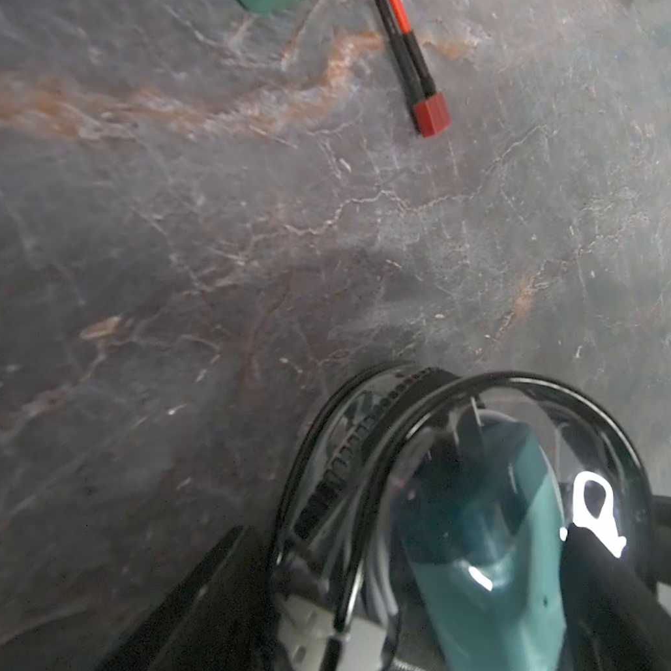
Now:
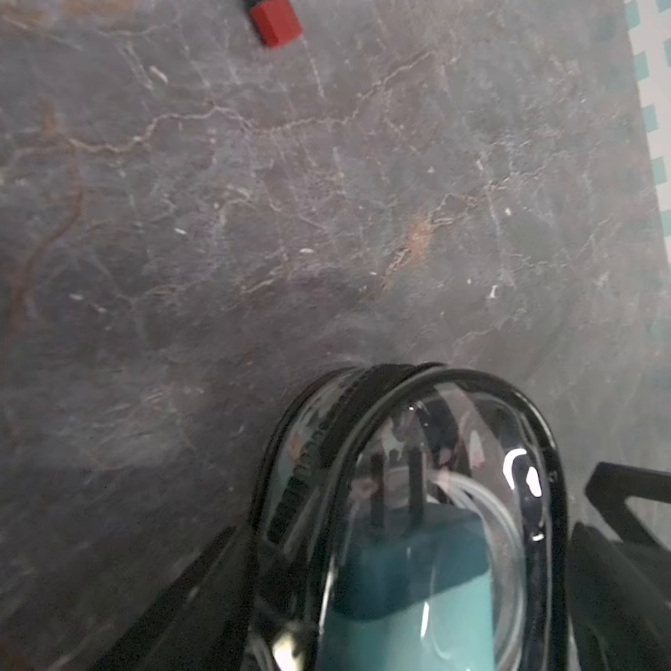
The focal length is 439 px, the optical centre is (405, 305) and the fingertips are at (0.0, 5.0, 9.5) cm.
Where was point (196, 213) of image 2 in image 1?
[365, 285]
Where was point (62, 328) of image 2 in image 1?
[274, 387]
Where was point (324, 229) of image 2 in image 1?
[452, 296]
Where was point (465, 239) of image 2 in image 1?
[558, 302]
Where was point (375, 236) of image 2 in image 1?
[490, 301]
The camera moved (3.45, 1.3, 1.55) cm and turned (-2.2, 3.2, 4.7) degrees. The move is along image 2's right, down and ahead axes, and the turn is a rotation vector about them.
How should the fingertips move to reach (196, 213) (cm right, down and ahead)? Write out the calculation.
Match in image 1: (365, 285)
Lens distortion: small
Without the rotation = (365, 285) rotated by (2.2, -3.2, -4.7) degrees = (338, 272)
Disparity in x = 338 - 196 = 142 px
Pixels from centre = 338 - 405 = -67 px
Depth = (focal length × move right - pixels from centre × move ahead) / disparity = (439 × 3.45 - (-67) × 1.55) / 142 = (1514.55 - (-103.85)) / 142 = 1618.4 / 142 = 11.4 cm
Right of the camera ≈ -5.4 cm
Down from the camera ≈ -2.2 cm
From the fingertips = (right, down, depth) - fingertips = (-5.4, -2.2, 11.4) - (0.0, 5.0, 9.5) = (-5.4, -7.2, 1.9) cm
Is that point where the fingertips would close? no
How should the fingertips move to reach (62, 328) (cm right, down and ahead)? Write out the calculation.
Match in image 1: (274, 387)
Lens distortion: small
Without the rotation = (274, 387) rotated by (2.2, -3.2, -4.7) degrees = (254, 383)
Disparity in x = 254 - 62 = 192 px
Pixels from centre = 254 - 405 = -151 px
Depth = (focal length × move right - pixels from centre × move ahead) / disparity = (439 × 3.45 - (-151) × 1.55) / 192 = (1514.55 - (-234.05)) / 192 = 1748.6 / 192 = 9.1 cm
Right of the camera = (x - centre x) × depth / focal length = (62 - 405) × 9.1 / 439 = -7.1 cm
Down from the camera = (y - centre y) × depth / focal length = (328 - 305) × 9.1 / 439 = 0.5 cm
From the fingertips = (right, down, depth) - fingertips = (-7.1, 0.5, 9.1) - (0.0, 5.0, 9.5) = (-7.1, -4.5, -0.4) cm
Is that point where the fingertips would close? no
